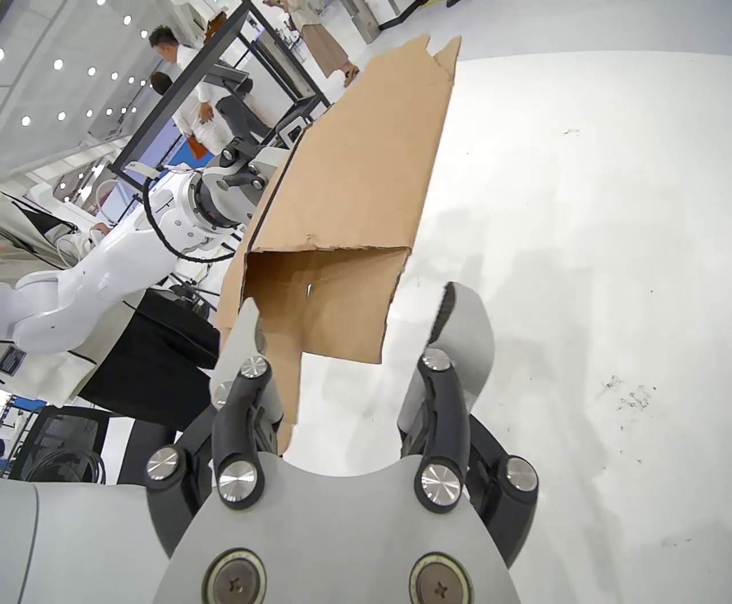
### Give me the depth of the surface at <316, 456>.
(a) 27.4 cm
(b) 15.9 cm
a

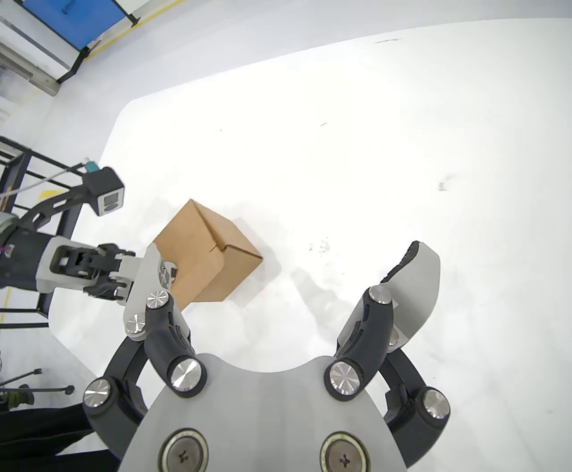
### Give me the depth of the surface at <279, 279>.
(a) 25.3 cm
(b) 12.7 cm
a

